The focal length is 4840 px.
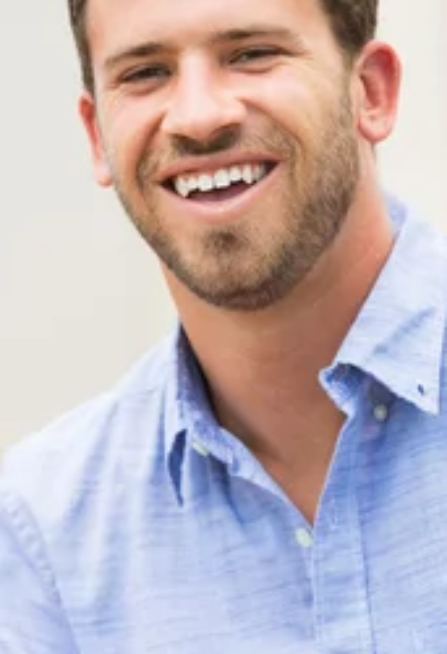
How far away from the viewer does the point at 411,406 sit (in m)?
4.84

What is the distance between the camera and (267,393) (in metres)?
5.02

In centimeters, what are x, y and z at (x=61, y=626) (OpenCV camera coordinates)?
(-17, 32, 519)

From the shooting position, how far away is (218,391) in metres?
5.13

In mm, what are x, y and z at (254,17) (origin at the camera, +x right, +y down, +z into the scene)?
(32, -318, 4975)

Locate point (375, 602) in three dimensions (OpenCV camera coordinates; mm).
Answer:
(149, 271, 4754)

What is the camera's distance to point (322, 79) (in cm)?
501

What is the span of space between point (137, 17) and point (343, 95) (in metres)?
0.23

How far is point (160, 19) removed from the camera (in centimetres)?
498

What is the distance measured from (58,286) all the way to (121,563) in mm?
14167

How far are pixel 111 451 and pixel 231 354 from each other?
279 mm

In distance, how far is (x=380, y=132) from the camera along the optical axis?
5201 mm

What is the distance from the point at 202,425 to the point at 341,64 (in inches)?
16.3

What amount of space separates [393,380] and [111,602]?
495 millimetres

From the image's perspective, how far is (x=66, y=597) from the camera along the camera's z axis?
5145mm

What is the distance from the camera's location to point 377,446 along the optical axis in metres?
4.85

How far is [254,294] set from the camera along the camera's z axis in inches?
191

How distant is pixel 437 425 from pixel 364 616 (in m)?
0.21
